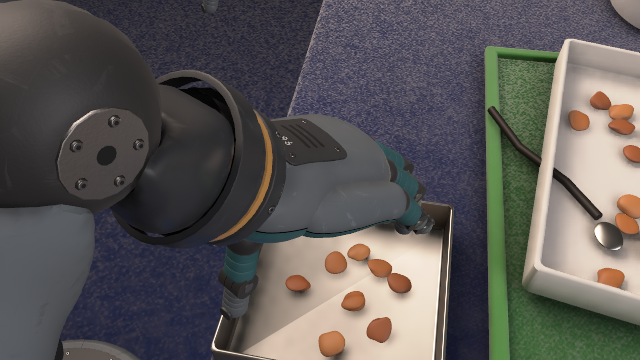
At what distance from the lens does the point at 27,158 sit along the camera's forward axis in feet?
0.445

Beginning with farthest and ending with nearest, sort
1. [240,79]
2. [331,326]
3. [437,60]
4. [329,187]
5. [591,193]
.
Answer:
[240,79] → [437,60] → [591,193] → [331,326] → [329,187]

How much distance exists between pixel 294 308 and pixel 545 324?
0.283 meters

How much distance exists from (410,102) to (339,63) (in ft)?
0.493

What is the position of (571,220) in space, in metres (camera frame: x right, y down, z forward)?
(0.312, 0.050, 0.700)

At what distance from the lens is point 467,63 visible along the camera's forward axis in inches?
37.76

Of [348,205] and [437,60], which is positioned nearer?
[348,205]

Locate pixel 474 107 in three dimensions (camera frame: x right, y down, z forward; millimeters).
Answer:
(243, -114, 888)

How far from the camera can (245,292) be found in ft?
1.066

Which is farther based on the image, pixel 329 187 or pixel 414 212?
pixel 414 212

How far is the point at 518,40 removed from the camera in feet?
3.275

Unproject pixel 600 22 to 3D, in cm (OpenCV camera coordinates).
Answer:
(51.1, -28.7, 102.9)

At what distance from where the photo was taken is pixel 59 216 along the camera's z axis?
0.475 ft

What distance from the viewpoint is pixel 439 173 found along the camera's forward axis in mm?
800

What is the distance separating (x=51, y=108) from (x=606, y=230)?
679 mm

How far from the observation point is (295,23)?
7.620ft

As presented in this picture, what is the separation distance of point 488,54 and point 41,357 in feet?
2.906

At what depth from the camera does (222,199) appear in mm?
190

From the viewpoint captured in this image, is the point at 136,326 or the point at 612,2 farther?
the point at 136,326

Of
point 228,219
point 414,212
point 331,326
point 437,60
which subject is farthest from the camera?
point 437,60

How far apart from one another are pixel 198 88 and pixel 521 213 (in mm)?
600

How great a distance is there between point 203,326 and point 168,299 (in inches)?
5.14

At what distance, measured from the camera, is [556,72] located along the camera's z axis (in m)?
0.857
